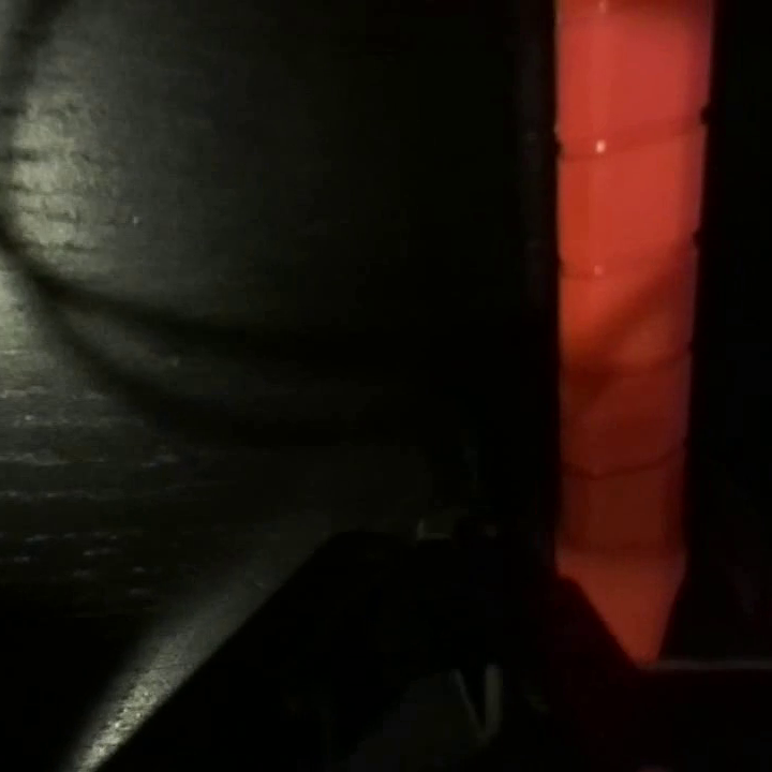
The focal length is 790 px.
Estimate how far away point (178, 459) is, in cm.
16.2
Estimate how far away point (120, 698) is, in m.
0.184
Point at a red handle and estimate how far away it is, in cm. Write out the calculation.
Position in the image: (629, 247)
Edge pixels: (559, 333), (692, 334)
Apparent size = sqrt((692 - 559)^2 + (334 - 333)^2) = 133 px
True size: about 2.4 cm
Distance from the camera = focal length * true size / apparent size = 790 * 2.4 / 133 = 14.3 cm
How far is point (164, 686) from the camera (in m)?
0.185
